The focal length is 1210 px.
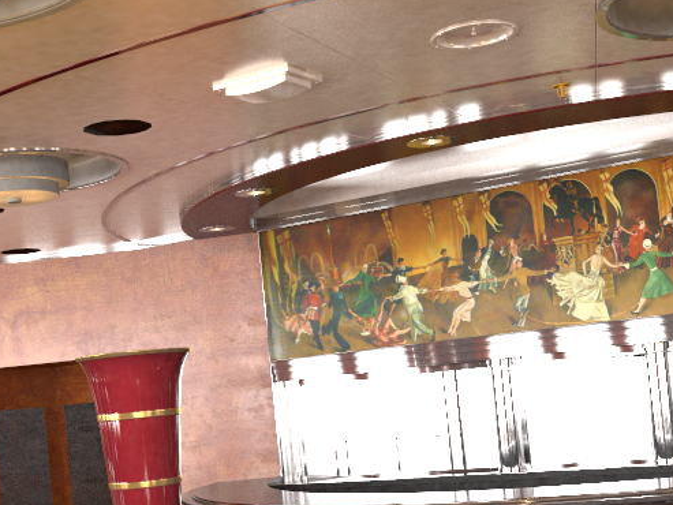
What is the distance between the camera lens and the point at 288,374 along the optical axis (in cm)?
1215

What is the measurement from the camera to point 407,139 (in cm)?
858

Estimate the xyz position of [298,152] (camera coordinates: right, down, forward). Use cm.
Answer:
(-28, -73, 893)

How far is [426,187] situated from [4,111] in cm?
528

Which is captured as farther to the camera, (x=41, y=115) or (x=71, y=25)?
(x=41, y=115)

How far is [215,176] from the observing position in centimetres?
953

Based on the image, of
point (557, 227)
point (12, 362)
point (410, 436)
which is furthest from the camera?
point (12, 362)

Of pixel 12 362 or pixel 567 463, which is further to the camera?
pixel 12 362

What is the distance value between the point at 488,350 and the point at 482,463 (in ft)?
3.64

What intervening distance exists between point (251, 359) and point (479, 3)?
6.91 meters

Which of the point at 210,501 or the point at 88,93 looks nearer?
the point at 88,93

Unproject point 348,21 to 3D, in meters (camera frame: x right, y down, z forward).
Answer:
(0.06, -1.11, 5.96)

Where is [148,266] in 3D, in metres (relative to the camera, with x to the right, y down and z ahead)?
(-1.99, 0.15, 12.77)

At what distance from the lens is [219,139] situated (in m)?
8.25

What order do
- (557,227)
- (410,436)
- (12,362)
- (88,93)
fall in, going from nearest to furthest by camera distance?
1. (88,93)
2. (557,227)
3. (410,436)
4. (12,362)

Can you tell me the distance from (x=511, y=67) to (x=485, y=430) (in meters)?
4.97

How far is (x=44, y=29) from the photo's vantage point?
5.59m

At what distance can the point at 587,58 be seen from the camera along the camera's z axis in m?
7.14

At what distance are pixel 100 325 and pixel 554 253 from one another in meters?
4.90

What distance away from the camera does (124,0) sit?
5330 mm

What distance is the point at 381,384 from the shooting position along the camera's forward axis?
11874 millimetres

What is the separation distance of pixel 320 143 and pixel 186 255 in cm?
415

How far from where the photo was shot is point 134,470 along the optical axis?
3.87 meters
